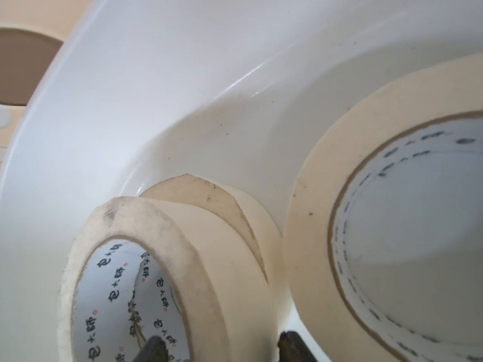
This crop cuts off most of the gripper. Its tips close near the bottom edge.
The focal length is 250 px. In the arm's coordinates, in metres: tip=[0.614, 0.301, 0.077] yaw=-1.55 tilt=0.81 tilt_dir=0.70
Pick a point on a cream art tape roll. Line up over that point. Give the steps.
Cream art tape roll: pixel (206, 293)
Where the gripper would land: (217, 351)
Offset right in the image ≈ 0.006 m (as if seen from straight overhead; perspective puts the point's pixel left of the landing spot)
Offset up in the image ≈ 0.024 m
Image right, in the arm's axes = (cos(yaw), sin(yaw)) = (cos(-1.55), sin(-1.55)) = (0.021, -1.000)
Image up, in the arm's axes = (-sin(yaw), cos(yaw)) = (1.000, 0.021)
Move = offset right × image right + offset up × image up = 0.006 × (0.021, -1.000) + 0.024 × (1.000, 0.021) = (0.024, -0.005) m
Goal = tip + move = (0.614, 0.301) + (0.024, -0.005) = (0.638, 0.296) m
Distance to move = √(0.024² + (-0.005)²) = 0.025 m
Lined up to begin with (within 0.02 m)? 0.025 ≥ 0.02, so no
